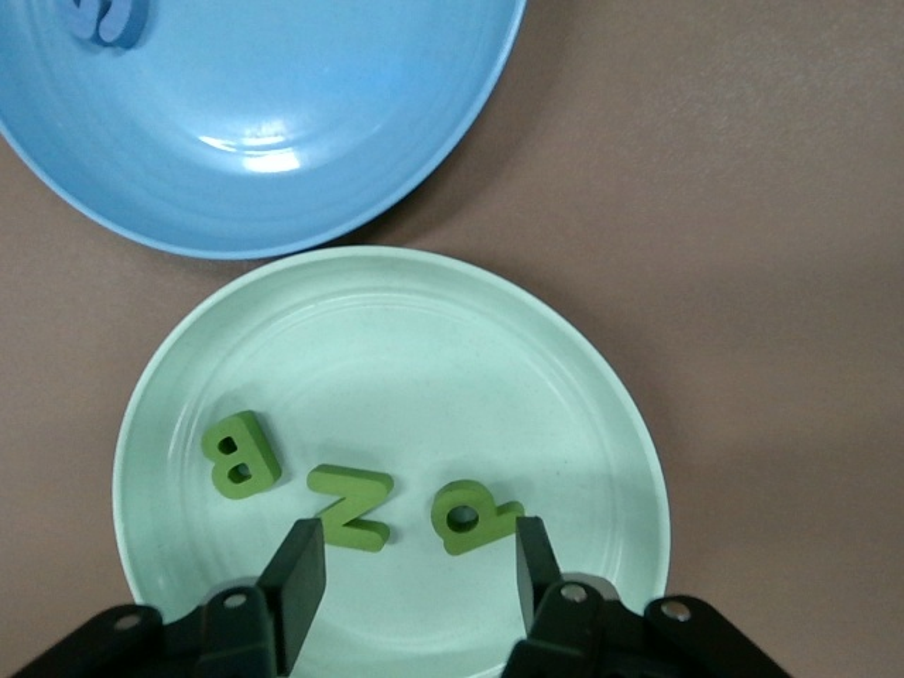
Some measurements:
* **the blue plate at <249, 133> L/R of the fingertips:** left
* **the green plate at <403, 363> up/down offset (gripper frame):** up: 4.7 cm
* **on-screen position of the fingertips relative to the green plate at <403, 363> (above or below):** below
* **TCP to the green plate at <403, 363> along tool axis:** 4.4 cm
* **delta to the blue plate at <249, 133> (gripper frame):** left: 6.4 cm, up: 13.1 cm and forward: 5.2 cm
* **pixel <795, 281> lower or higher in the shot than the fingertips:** higher
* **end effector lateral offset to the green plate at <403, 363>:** left: 0.8 cm
